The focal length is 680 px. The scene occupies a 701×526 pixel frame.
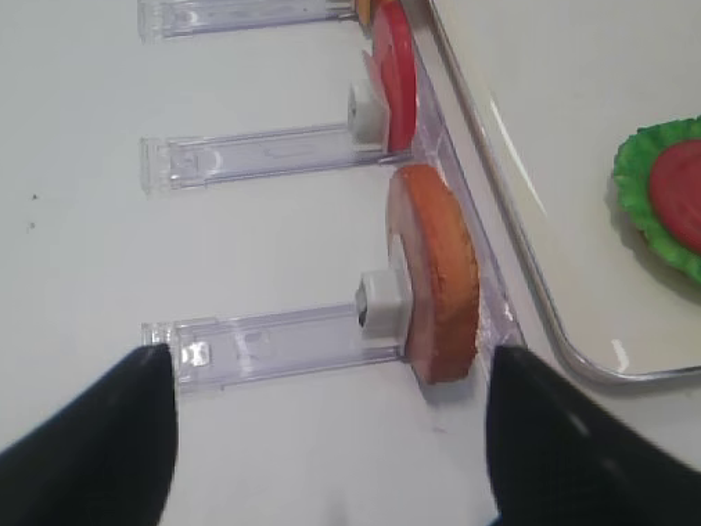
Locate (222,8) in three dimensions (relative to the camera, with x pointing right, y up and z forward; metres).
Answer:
(-0.095, 0.188, 0.489)

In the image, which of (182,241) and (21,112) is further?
(21,112)

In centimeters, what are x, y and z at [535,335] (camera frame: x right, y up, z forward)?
(9.1, -3.6, 34.3)

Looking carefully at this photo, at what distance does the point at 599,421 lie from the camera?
0.093 m

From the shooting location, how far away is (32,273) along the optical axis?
37.5 centimetres

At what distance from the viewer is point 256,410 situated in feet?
1.087

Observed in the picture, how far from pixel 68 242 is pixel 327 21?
0.240 m

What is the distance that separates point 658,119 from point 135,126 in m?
0.326

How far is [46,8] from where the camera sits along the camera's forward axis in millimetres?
489

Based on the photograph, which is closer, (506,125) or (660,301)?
(660,301)

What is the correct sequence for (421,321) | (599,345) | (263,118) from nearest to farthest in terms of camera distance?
(421,321) < (599,345) < (263,118)

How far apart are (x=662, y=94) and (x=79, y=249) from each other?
36.5 centimetres

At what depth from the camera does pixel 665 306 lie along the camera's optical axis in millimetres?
350

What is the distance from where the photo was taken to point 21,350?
35.1 cm

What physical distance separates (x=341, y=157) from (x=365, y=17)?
0.401ft

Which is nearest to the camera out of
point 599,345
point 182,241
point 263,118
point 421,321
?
point 421,321

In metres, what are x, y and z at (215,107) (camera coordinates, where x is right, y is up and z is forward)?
(-0.089, 0.102, 0.437)

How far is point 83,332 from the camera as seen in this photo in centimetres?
35.6

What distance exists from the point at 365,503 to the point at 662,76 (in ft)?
1.057

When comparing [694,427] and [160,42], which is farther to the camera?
[160,42]

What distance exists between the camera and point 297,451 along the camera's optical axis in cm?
32.0

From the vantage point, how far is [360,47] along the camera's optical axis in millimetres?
470

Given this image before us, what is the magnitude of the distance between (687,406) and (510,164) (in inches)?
6.22
